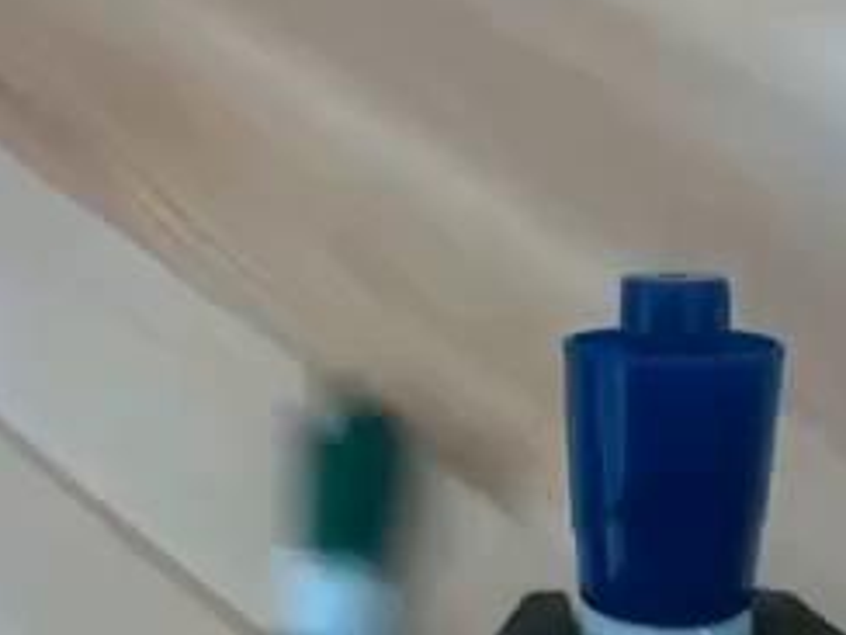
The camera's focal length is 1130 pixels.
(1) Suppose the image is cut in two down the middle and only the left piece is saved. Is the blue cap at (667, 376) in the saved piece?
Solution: no
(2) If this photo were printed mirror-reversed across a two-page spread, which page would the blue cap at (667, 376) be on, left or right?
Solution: left
